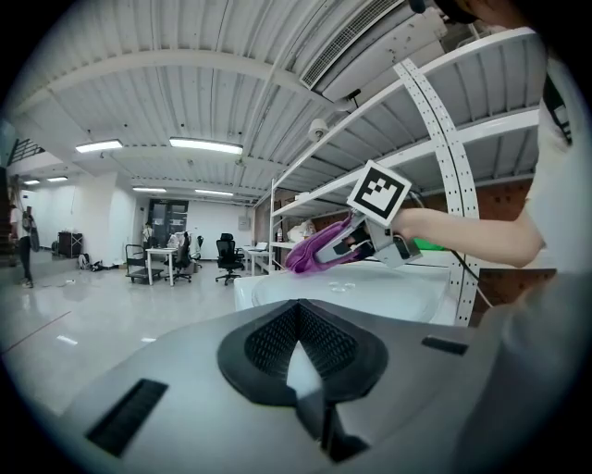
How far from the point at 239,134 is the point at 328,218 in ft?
7.11

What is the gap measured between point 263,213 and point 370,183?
4860mm

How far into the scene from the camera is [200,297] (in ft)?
6.92

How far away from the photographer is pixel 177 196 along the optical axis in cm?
453.9

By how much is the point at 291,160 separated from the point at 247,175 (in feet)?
4.96

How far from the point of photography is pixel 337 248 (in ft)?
0.74

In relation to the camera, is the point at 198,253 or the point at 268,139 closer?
the point at 268,139

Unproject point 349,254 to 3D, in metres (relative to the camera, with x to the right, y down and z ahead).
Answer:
(0.094, 0.038, 0.239)

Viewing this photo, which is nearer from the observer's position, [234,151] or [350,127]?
[350,127]

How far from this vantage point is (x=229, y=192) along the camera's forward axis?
4427 millimetres

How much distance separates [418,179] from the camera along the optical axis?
65.0cm

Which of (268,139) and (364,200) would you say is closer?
(364,200)

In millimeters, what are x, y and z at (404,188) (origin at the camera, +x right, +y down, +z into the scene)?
(136, -56, 146)

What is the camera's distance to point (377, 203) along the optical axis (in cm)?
16.6

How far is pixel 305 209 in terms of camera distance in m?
1.61

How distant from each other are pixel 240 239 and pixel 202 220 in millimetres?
1727

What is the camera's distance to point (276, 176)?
12.423ft
